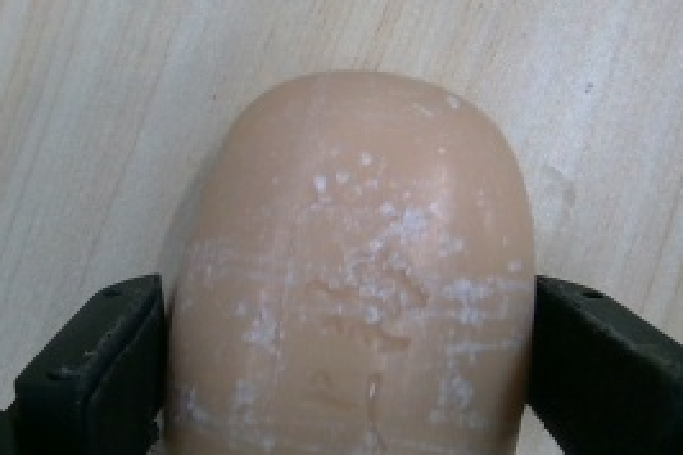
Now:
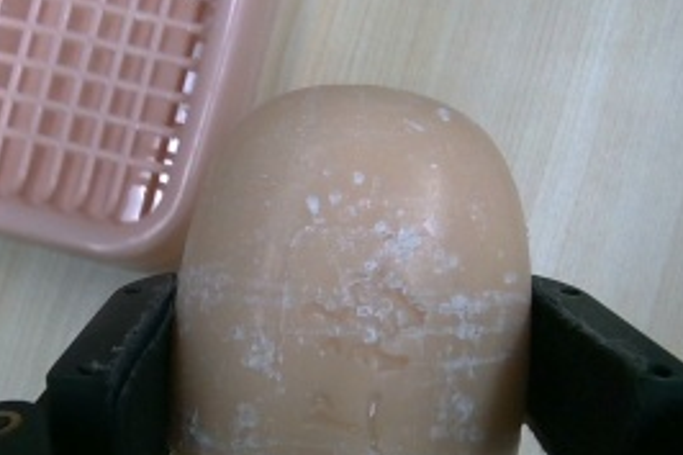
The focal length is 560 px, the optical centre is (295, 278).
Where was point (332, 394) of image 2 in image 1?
moved
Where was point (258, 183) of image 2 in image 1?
moved
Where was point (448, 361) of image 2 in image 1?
moved
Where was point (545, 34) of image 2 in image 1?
out of view
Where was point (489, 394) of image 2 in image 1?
moved
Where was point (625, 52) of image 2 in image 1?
out of view
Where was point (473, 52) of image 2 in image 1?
out of view
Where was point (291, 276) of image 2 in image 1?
moved
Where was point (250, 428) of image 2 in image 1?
moved
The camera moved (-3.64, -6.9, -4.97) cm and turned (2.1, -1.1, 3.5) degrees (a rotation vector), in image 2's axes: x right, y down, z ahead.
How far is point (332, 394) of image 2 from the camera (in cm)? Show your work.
In image 1: it moved, so can't triangulate
Estimated depth ~ 7.5 cm
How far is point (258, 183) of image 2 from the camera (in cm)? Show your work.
In image 1: it moved, so can't triangulate
Estimated depth ~ 7.9 cm
